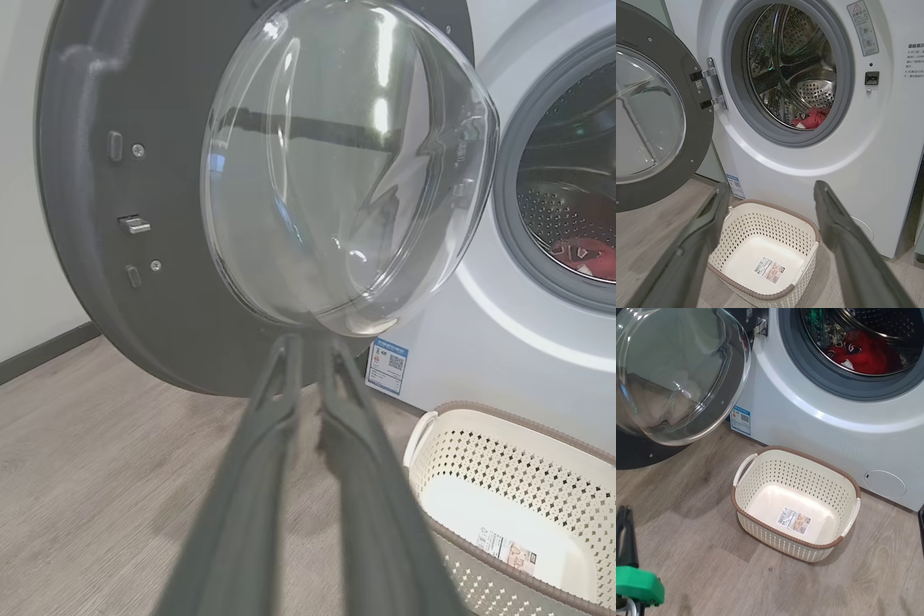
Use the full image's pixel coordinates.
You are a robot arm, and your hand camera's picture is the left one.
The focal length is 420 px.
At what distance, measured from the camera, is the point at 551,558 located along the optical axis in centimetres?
57.4

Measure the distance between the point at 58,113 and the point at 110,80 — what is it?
0.033 m

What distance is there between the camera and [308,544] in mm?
601

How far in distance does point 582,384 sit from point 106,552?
0.719 metres

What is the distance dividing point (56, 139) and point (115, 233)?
0.062m

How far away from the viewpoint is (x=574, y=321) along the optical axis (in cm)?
57.0

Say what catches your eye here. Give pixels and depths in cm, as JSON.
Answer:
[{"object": "basket", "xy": [521, 421], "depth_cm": 59.7}, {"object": "open door", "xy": [170, 325], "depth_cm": 32.8}, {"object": "clothes", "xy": [590, 258], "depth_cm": 65.6}]

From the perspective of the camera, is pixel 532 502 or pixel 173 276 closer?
pixel 173 276

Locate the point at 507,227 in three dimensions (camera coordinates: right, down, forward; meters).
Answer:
(0.274, -0.111, 0.564)

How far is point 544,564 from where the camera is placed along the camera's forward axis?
0.566m

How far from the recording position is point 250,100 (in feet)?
0.925

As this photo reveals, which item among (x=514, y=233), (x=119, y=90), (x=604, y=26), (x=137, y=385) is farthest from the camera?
(x=137, y=385)

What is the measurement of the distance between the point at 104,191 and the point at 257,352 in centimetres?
19.7

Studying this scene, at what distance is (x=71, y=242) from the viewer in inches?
10.35

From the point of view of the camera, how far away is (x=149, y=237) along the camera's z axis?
0.284 metres

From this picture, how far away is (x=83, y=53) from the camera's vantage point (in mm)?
216

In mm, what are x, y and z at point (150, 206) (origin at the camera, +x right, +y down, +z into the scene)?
(-102, -66, 276)

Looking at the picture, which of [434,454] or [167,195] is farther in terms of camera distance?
[434,454]
